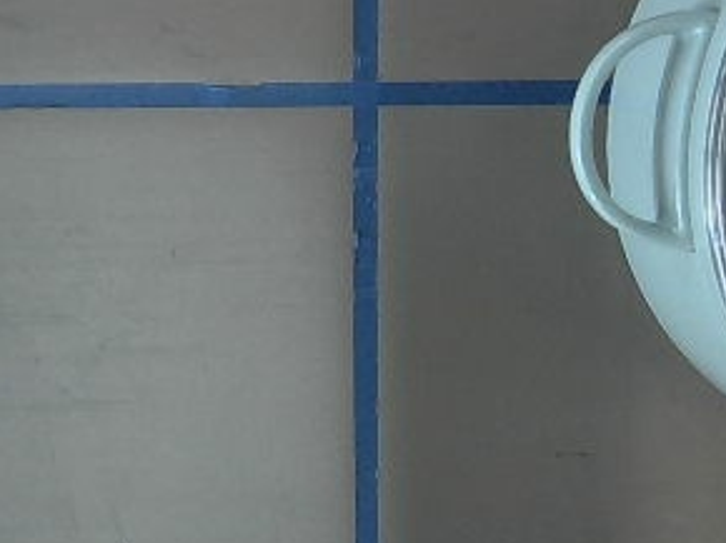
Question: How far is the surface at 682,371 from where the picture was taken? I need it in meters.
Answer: 0.488

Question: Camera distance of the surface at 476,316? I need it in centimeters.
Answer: 48.2

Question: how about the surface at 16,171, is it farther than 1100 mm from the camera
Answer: No

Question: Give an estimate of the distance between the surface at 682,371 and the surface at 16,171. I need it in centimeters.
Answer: 28.7

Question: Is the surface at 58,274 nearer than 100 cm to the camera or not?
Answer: Yes

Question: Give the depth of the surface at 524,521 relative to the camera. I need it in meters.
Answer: 0.500

